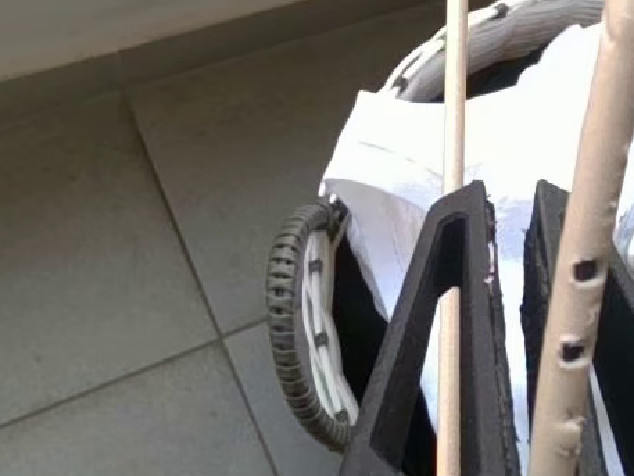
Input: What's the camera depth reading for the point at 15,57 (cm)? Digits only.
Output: 71.8
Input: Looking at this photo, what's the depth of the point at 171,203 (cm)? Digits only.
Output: 83.3
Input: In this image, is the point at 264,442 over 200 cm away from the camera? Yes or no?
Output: no
